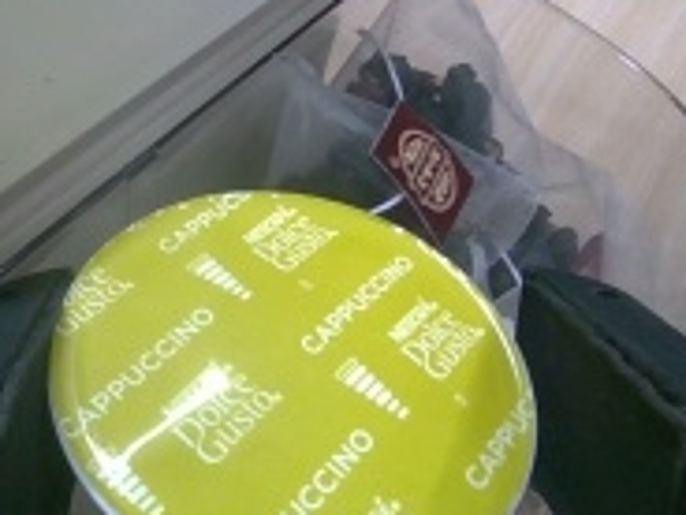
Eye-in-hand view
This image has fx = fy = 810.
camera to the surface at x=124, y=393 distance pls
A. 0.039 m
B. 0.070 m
B.

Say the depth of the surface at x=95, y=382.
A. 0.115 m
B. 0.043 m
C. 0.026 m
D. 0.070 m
D.

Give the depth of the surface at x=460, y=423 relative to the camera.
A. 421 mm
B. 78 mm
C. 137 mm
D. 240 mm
B.

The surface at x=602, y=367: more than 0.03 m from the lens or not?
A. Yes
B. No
A.

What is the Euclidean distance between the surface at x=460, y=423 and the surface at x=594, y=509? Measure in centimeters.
1.7 cm

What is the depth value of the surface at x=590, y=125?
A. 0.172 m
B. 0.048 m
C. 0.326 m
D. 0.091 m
A.

